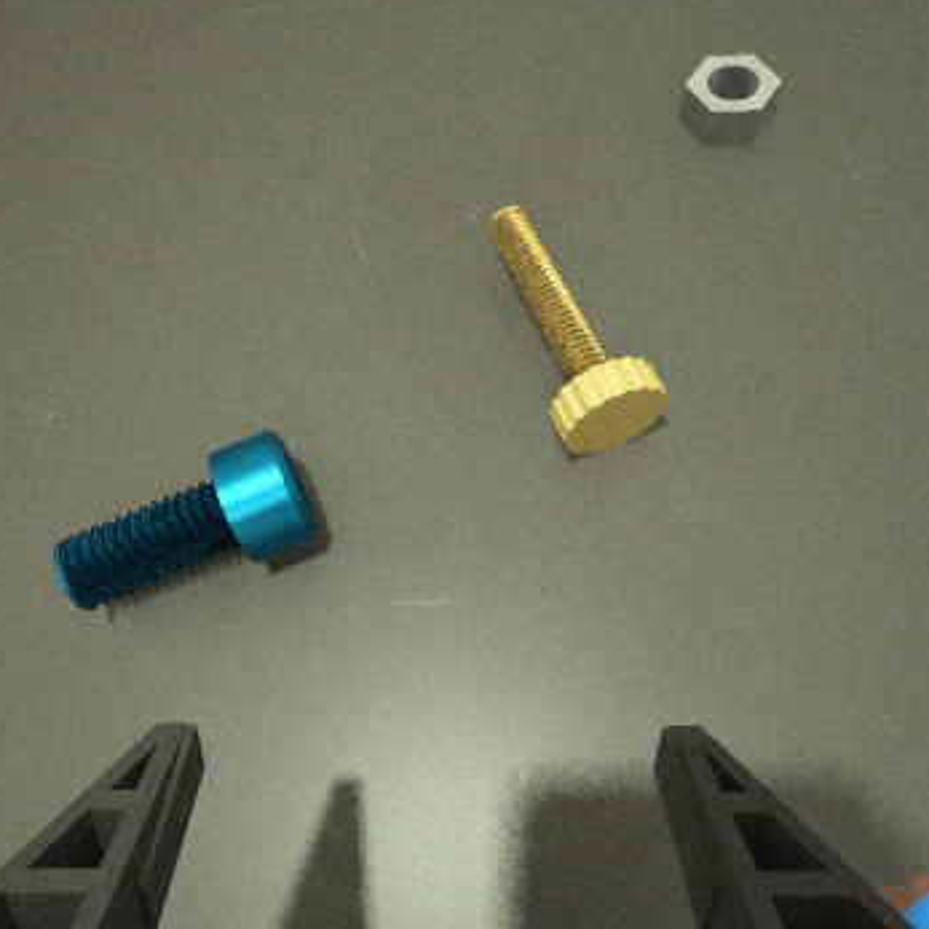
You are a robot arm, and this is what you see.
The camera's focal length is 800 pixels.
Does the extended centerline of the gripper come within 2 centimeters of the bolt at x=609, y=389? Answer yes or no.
No.
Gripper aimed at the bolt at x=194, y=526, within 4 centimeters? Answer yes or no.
No.
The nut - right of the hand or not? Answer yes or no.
Yes.
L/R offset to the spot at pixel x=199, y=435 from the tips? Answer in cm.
Roughly 6.9 centimeters left for the spot at pixel x=199, y=435.
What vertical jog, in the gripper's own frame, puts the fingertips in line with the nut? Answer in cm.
Nudge it 6.3 centimeters up.
